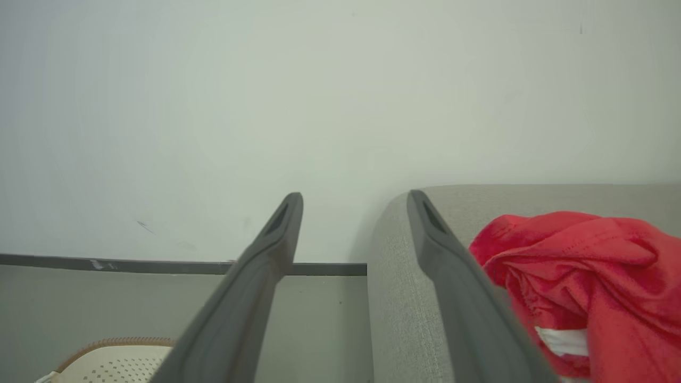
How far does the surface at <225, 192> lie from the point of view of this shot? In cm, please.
Approximately 55.1 cm.
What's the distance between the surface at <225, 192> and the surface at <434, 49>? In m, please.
Approximately 0.465 m.
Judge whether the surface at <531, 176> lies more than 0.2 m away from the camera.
Yes.
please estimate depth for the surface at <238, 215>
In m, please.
Approximately 0.589 m.
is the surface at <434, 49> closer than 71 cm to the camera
Yes.
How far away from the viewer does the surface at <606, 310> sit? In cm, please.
Approximately 14.6 cm.
